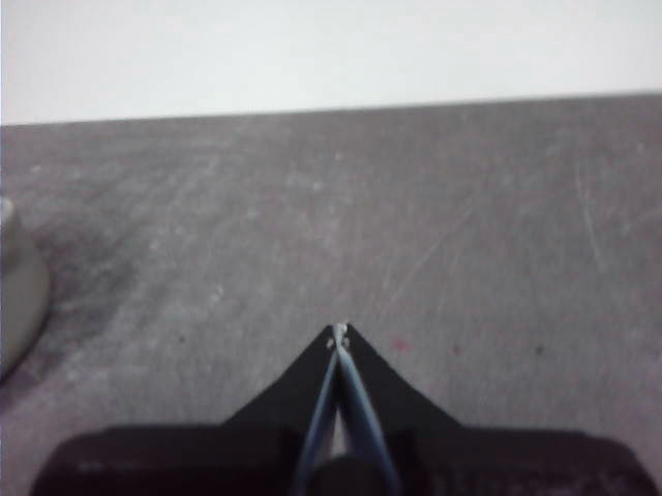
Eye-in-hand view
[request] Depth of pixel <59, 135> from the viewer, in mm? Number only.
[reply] 752
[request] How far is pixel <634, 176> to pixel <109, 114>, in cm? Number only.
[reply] 78.3
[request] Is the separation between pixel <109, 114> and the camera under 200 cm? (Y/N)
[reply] Y
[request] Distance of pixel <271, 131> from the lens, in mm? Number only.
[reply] 690
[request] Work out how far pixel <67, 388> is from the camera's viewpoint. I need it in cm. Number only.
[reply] 31.4
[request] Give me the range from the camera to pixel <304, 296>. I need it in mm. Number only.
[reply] 371
